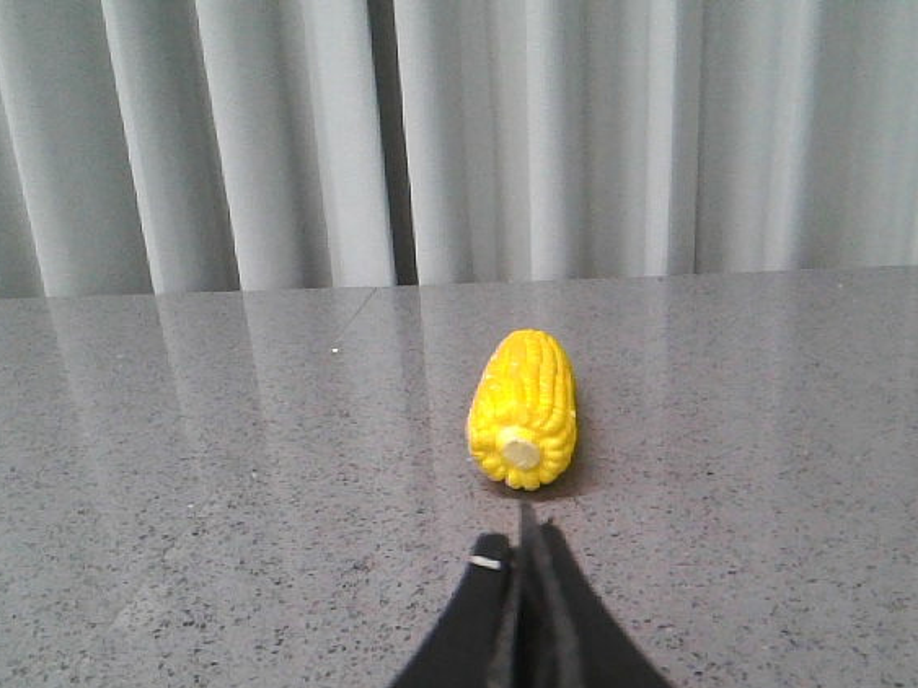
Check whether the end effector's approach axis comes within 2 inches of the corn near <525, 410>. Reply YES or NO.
NO
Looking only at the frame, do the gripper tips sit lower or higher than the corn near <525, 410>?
lower
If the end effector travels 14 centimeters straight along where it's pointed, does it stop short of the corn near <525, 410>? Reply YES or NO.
YES
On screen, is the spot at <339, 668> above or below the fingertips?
below
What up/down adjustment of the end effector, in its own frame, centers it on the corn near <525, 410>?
2.7 inches down
